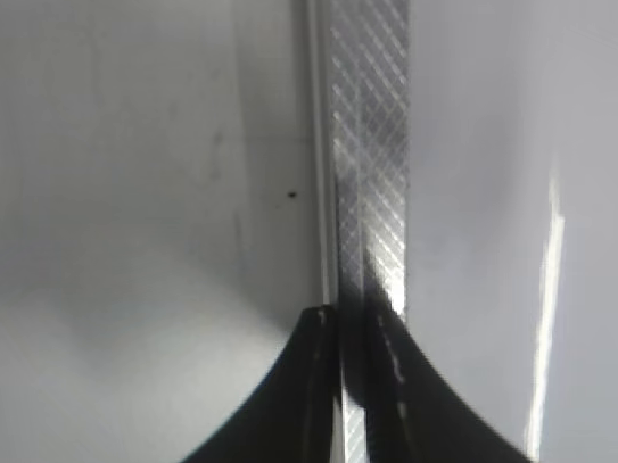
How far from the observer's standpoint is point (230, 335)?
0.415ft

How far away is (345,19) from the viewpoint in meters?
0.098

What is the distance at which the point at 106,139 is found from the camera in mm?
106

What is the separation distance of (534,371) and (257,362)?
7.2 cm

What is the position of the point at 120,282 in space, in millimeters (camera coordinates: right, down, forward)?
(-38, 10, 117)

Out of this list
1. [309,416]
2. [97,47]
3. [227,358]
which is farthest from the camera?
[227,358]

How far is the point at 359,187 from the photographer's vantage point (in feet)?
0.354

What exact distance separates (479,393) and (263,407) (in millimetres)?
81

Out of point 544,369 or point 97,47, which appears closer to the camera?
point 97,47

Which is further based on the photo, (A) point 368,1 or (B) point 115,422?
(B) point 115,422

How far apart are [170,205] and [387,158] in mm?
44

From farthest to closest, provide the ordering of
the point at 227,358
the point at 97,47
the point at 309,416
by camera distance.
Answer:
the point at 227,358, the point at 97,47, the point at 309,416

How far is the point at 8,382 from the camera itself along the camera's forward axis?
120 mm

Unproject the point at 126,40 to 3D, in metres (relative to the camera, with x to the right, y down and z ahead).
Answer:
(-0.033, -0.034, 0.101)

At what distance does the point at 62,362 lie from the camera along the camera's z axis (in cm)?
12.1

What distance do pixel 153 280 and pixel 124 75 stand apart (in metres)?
0.042

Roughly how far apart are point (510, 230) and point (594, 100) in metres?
0.034

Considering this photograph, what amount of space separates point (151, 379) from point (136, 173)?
4.7 centimetres

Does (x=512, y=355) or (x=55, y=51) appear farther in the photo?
(x=512, y=355)

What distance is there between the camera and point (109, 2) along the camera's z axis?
3.86 inches

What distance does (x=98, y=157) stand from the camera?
107 millimetres

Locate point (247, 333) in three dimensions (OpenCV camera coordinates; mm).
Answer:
(-14, 23, 127)

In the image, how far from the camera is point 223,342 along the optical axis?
127mm
